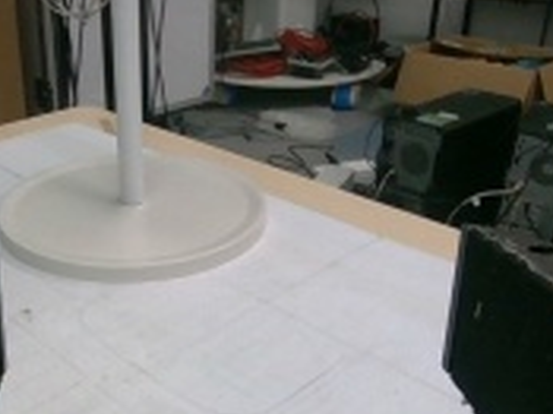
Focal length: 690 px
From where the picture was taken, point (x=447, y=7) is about 354 centimeters away.
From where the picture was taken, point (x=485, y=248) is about 10 centimeters away.
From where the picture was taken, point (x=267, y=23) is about 330 centimeters away.
